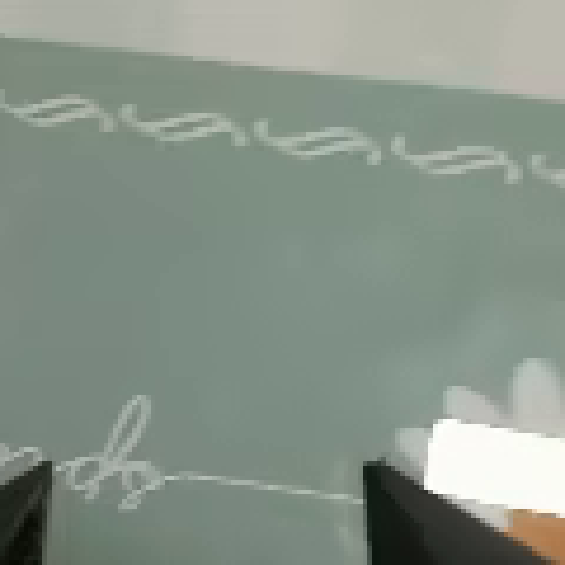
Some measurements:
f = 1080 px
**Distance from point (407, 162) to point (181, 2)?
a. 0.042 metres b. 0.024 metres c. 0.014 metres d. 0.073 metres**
d. 0.073 metres

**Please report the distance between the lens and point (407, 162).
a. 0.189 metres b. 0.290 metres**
b. 0.290 metres

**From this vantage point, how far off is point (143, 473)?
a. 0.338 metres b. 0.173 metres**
a. 0.338 metres

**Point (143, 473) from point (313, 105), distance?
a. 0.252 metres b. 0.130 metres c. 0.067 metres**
b. 0.130 metres

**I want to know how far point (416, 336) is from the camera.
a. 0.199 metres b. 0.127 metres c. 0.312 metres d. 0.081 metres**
c. 0.312 metres

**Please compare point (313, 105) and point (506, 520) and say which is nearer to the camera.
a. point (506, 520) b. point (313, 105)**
b. point (313, 105)

